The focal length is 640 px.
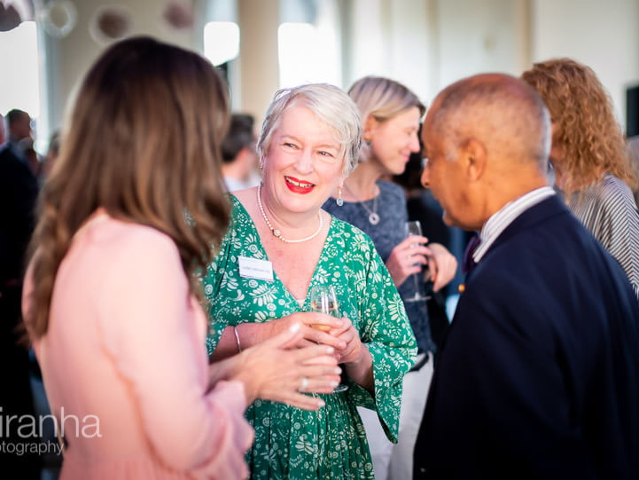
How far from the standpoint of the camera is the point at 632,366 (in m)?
1.34

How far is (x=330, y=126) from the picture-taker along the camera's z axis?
187cm

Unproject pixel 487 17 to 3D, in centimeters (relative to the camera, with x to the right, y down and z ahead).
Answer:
(254, -336, 975)

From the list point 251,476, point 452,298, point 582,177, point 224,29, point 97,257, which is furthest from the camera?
point 224,29

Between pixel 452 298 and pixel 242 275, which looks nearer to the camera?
pixel 242 275

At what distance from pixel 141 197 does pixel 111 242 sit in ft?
0.29

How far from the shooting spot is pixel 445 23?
32.3ft

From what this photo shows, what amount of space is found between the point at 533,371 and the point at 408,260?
1251 millimetres

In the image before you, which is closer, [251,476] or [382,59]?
[251,476]

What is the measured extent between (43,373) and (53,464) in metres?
2.63

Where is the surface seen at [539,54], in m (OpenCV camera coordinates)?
(3.10, -2.61, 9.11)

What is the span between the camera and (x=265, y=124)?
76.9 inches

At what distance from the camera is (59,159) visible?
108 centimetres

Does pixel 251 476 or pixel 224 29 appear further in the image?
pixel 224 29

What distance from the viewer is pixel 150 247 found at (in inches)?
40.5

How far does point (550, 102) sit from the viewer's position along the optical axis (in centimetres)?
237

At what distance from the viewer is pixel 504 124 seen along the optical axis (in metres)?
1.37

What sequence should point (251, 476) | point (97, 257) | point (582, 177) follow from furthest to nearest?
point (582, 177) → point (251, 476) → point (97, 257)

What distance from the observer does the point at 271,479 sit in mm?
1718

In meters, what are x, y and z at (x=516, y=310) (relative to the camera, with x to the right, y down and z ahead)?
(0.37, 0.13, 1.22)

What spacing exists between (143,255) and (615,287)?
96 centimetres

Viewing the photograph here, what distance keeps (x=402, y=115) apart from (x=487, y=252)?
4.92 feet

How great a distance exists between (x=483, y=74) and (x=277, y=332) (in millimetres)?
799
